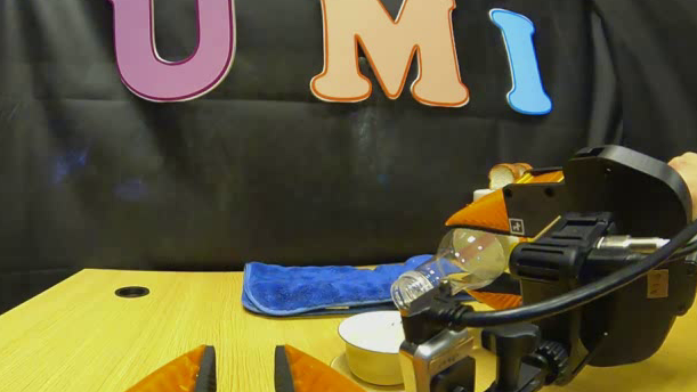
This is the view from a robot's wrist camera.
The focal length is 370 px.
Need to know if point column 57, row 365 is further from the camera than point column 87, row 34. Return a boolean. False
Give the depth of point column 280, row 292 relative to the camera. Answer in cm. 42 centimeters.
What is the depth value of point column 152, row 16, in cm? 48 centimeters.
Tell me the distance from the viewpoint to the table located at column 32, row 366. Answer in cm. 19 centimeters.
